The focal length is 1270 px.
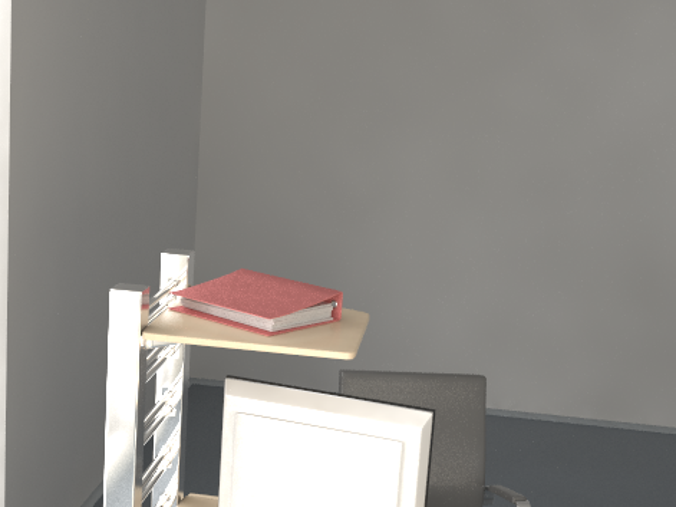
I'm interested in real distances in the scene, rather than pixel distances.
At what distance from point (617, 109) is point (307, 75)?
67.0 inches

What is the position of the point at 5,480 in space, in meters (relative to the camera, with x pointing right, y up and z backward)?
(-1.20, -0.82, -4.48)

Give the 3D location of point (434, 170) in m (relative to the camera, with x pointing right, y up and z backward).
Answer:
(0.53, 0.46, -7.23)

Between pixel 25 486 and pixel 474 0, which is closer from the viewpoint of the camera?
pixel 25 486

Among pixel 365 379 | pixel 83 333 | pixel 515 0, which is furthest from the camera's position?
pixel 515 0

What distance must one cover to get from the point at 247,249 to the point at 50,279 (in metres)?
2.66

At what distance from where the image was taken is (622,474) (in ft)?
21.5

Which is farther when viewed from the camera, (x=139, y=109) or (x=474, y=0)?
(x=474, y=0)

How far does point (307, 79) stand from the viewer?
23.7 ft

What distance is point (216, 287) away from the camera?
120 inches

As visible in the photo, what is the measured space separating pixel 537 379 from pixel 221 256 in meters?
1.95

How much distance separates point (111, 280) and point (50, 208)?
98cm

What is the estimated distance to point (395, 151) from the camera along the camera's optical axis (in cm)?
724

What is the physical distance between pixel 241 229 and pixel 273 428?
4.46m

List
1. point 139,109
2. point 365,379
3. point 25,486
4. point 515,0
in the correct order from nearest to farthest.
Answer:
point 365,379, point 25,486, point 139,109, point 515,0

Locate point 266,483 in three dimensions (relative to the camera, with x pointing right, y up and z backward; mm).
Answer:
(-172, -551, -3032)

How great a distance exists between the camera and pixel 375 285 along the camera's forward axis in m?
7.38

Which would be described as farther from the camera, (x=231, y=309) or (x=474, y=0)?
(x=474, y=0)

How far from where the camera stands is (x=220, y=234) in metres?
7.43

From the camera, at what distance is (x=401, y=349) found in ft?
24.4

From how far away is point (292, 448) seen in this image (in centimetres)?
300

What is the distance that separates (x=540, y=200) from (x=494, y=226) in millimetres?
287

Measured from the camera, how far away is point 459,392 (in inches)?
166
